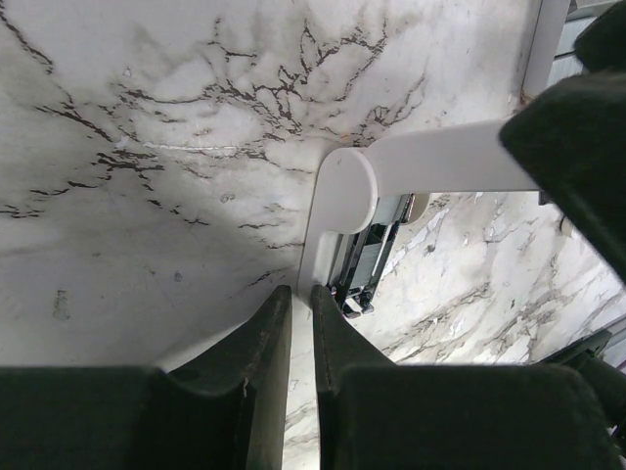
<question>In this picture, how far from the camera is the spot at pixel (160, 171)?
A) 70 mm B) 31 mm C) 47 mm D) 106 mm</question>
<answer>D</answer>
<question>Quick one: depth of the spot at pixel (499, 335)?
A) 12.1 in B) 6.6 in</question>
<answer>A</answer>
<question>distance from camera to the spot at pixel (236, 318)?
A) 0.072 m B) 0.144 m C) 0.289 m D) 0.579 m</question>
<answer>B</answer>
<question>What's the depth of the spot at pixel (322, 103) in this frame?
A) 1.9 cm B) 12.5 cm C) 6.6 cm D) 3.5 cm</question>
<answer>B</answer>
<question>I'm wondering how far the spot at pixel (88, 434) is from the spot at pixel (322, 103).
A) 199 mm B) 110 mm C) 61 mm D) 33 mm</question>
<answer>B</answer>
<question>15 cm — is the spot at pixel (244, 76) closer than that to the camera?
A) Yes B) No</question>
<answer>A</answer>
